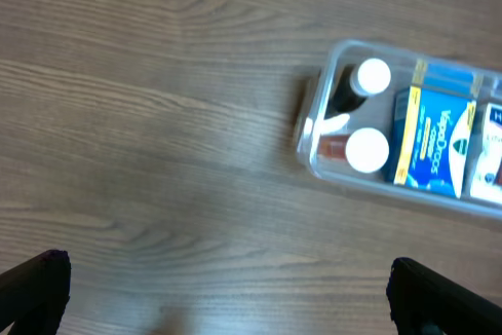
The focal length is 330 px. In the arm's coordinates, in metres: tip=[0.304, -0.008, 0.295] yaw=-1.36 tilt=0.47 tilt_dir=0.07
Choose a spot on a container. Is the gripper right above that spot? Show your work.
Container: pixel (488, 86)
Going straight down, the gripper lands at: (209, 180)
Offset right in the picture ≈ 0.278 m
Offset up in the picture ≈ 0.101 m
Picture right, in the arm's axes = (cos(yaw), sin(yaw)) = (cos(-1.36), sin(-1.36)) = (0.209, -0.978)
Picture up, in the arm's axes = (-sin(yaw), cos(yaw)) = (0.978, 0.209)
Move = offset right · picture right + offset up · picture up = 0.278 · (0.209, -0.978) + 0.101 · (0.978, 0.209) = (0.157, -0.251) m
New position = tip + move = (0.304, -0.008) + (0.157, -0.251) = (0.461, -0.259) m
Length of the move = √(0.157² + (-0.251)²) = 0.296 m
Lined up (within 0.02 m)? 0.296 ≥ 0.02, so no
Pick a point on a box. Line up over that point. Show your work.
Box: pixel (433, 115)
Going straight down, the gripper lands at: (209, 180)
Offset right in the picture ≈ 0.251 m
Offset up in the picture ≈ 0.076 m
Picture right, in the arm's axes = (cos(yaw), sin(yaw)) = (cos(-1.36), sin(-1.36)) = (0.209, -0.978)
Picture up, in the arm's axes = (-sin(yaw), cos(yaw)) = (0.978, 0.209)
Move = offset right · picture right + offset up · picture up = 0.251 · (0.209, -0.978) + 0.076 · (0.978, 0.209) = (0.127, -0.230) m
New position = tip + move = (0.304, -0.008) + (0.127, -0.230) = (0.431, -0.238) m
Length of the move = √(0.127² + (-0.230)²) = 0.263 m
Lined up before the move (within 0.02 m)? 0.263 ≥ 0.02, so no
